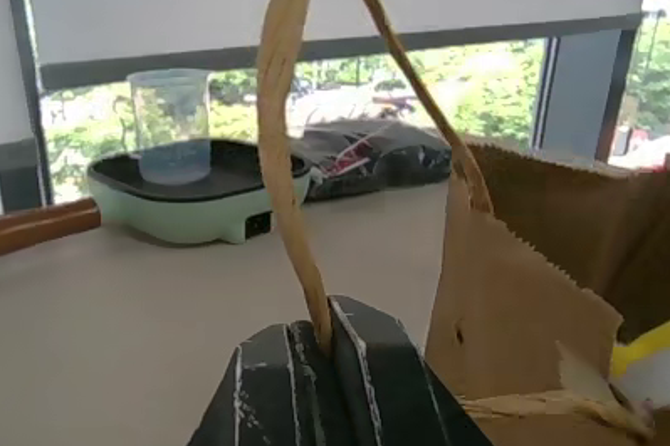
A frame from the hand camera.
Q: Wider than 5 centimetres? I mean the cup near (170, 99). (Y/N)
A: Y
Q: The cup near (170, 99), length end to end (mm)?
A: 99
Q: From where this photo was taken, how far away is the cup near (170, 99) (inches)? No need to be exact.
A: 23
